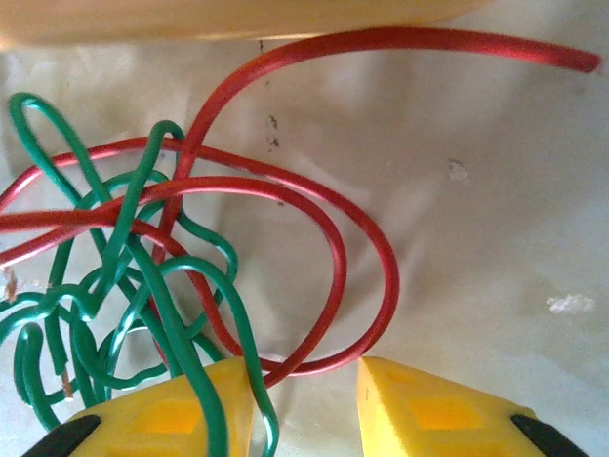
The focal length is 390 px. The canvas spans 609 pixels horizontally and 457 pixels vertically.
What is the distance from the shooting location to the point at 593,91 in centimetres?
7.0

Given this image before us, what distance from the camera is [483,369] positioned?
8.9 cm

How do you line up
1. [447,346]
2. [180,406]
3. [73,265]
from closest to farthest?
[180,406] < [447,346] < [73,265]

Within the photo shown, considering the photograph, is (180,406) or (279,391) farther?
(279,391)

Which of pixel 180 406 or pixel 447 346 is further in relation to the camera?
pixel 447 346

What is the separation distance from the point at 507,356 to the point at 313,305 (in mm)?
46

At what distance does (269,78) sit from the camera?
86mm

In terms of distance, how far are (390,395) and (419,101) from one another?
58 millimetres

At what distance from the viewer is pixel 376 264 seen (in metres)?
0.090

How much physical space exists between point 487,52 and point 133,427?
0.299 ft

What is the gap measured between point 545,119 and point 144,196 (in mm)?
83

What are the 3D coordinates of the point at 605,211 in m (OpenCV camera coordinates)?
(0.059, -0.003, 0.074)

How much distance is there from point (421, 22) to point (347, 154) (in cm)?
2.9

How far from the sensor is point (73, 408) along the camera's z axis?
136 mm

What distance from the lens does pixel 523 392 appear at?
0.088 m

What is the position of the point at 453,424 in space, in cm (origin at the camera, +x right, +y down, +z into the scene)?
(2.8, 3.7, 7.2)

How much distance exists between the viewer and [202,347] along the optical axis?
108mm

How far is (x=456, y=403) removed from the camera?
0.070 m

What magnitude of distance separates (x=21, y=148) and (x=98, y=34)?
4.4 cm

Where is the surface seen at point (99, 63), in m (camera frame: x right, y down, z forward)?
(-0.053, -0.042, 0.098)

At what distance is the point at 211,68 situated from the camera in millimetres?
90

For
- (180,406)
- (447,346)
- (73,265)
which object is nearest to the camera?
(180,406)

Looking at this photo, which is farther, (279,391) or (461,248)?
(279,391)
